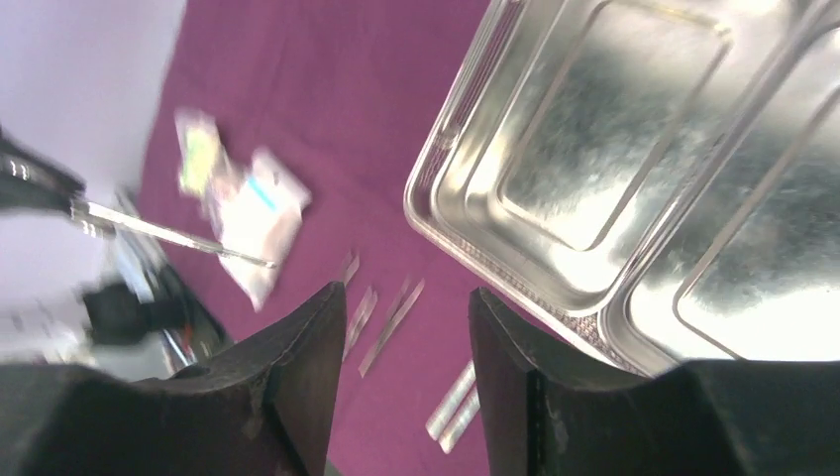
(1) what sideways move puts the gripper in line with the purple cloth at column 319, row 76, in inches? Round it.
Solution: 4 left
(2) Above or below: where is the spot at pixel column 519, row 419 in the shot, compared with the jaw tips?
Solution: Below.
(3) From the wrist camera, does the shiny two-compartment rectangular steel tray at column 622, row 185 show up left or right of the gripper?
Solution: right
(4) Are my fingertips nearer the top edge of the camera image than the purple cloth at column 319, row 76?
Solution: No.
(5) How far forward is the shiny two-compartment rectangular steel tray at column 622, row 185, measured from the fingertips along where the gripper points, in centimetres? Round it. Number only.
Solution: 15
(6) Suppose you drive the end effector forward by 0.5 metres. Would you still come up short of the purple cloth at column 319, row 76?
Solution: No.
